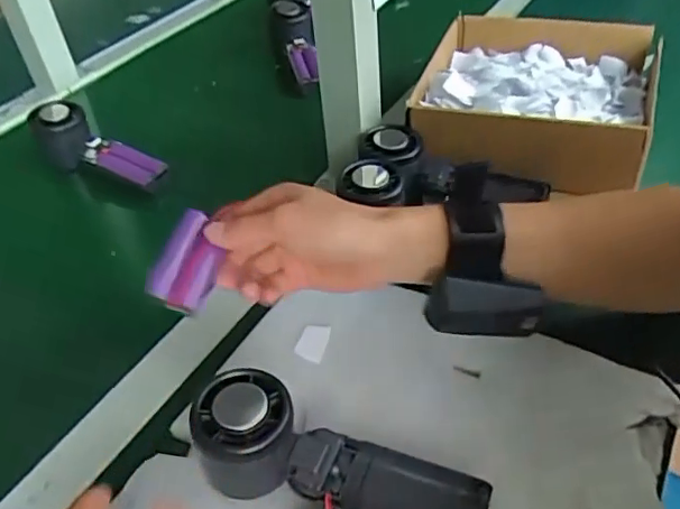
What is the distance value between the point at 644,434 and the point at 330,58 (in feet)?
1.38

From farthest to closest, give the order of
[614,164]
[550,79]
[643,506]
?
1. [550,79]
2. [614,164]
3. [643,506]

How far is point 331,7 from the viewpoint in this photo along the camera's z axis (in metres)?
0.52

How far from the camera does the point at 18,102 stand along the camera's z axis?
759 mm

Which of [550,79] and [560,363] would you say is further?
[550,79]

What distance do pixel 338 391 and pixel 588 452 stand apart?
0.512ft

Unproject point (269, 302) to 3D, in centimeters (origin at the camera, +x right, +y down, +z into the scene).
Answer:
(-4.5, 3.1, 40.3)

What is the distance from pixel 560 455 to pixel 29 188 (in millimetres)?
569

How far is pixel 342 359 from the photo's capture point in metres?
0.43

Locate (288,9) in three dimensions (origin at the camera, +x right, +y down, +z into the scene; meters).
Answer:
(-0.065, -0.314, 0.804)

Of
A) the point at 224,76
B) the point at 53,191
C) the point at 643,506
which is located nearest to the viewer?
the point at 643,506

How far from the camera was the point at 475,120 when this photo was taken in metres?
0.53

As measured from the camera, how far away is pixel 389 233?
380 mm

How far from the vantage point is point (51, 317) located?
21.01 inches

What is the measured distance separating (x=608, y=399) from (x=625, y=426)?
1.9 centimetres

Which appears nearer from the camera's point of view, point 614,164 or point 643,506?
point 643,506

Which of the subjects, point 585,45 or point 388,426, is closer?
point 388,426

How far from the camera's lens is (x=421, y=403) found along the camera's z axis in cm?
40.5

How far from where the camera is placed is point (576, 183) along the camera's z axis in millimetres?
552

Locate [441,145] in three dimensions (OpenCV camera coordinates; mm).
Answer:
(87, -94, 538)

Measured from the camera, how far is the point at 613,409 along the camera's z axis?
38.7cm

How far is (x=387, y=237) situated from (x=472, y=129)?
0.633 feet

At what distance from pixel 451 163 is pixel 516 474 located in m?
0.28
